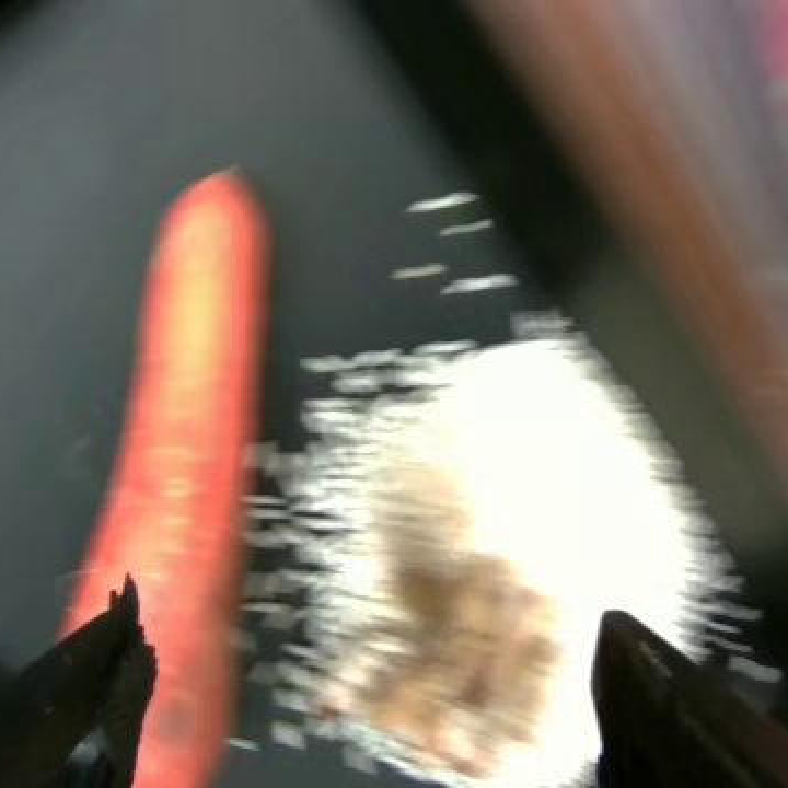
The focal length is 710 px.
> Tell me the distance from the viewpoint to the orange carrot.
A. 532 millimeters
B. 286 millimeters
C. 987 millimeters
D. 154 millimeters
D. 154 millimeters
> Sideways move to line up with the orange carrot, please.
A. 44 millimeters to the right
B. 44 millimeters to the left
B. 44 millimeters to the left
